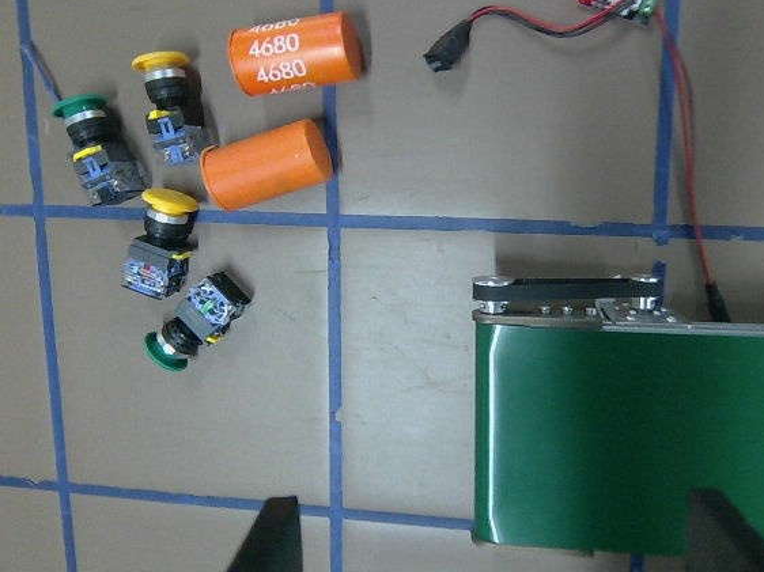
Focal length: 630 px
What gripper opening do I need for the plain orange cylinder at (286, 159)? No need to be exact.
Answer:
Close to 44 mm.
What's the depth of the plain orange cylinder at (286, 159) in this frame? No need to be exact.
Answer:
Estimated at 435 mm.
real length of the plain orange cylinder at (286, 159)? No need to be exact.
Answer:
It measures roughly 89 mm.
